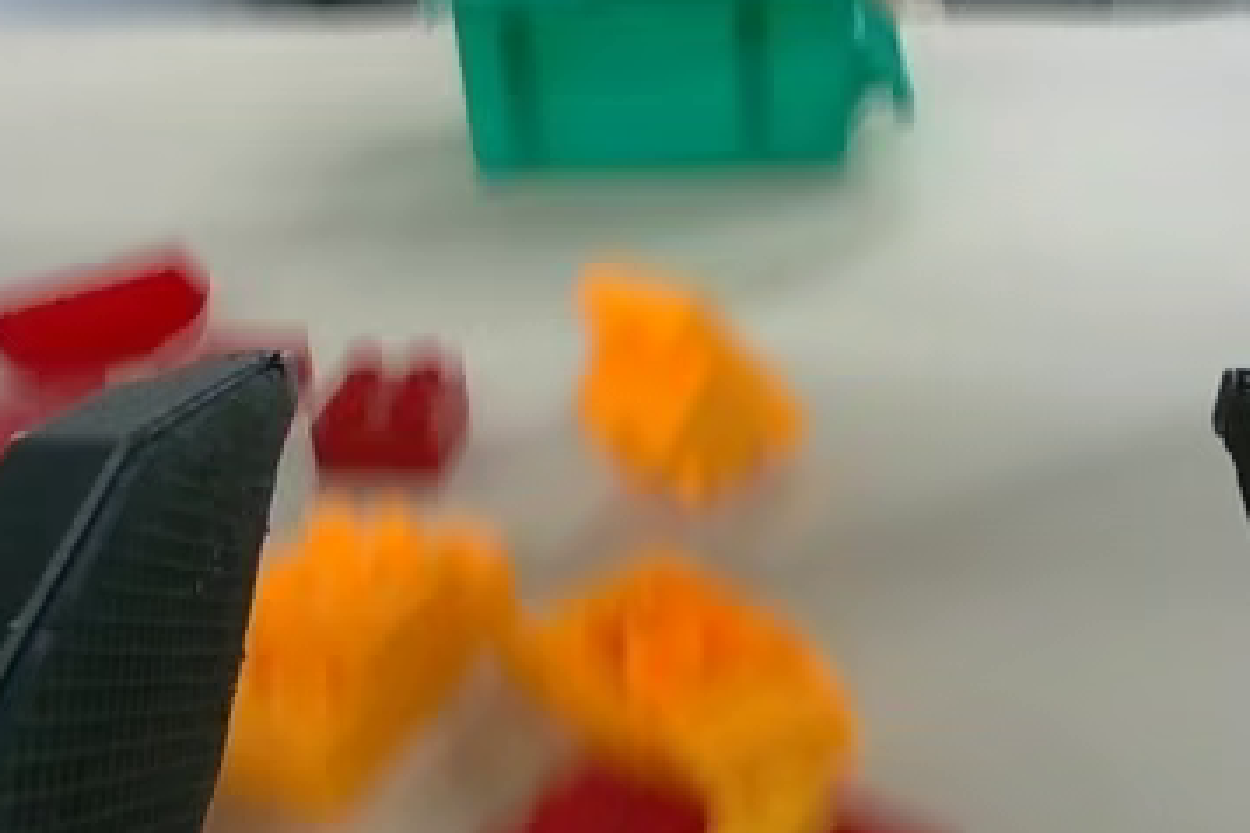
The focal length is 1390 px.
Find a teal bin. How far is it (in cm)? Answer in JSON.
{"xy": [712, 47], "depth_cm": 51.5}
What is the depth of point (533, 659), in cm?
24.7
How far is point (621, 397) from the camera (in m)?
0.322
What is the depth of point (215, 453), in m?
0.085
